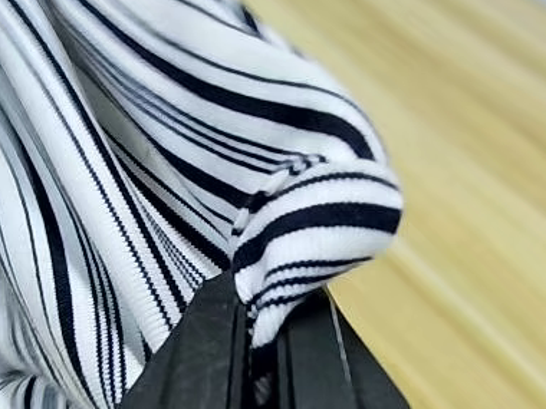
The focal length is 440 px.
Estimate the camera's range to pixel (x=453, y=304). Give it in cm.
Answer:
~29 cm
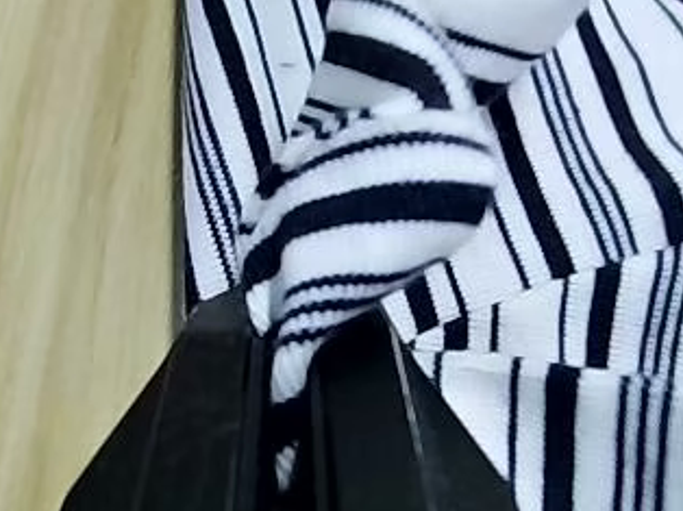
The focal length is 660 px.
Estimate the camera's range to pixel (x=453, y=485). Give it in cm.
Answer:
~6 cm
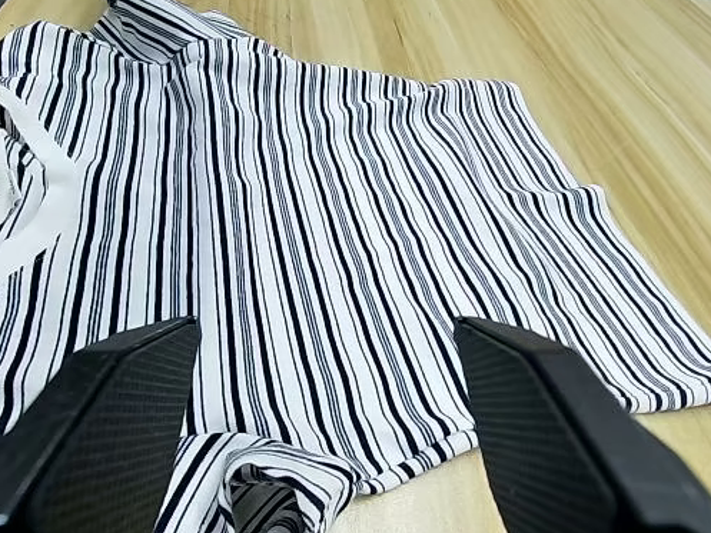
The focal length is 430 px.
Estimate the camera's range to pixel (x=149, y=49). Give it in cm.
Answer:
~34 cm
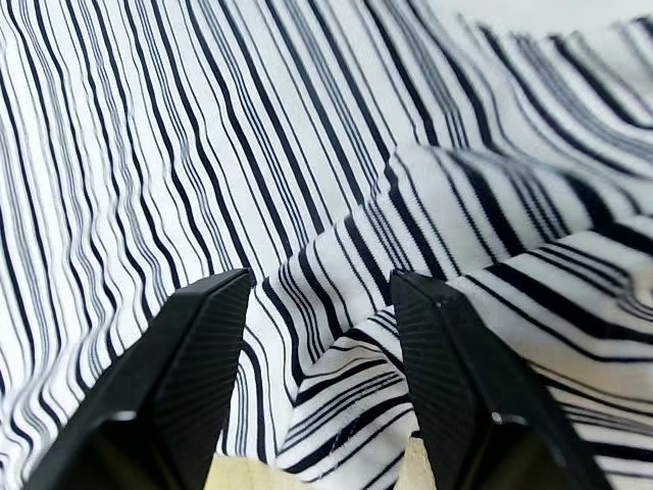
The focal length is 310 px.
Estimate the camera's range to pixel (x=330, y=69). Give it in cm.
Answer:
~13 cm
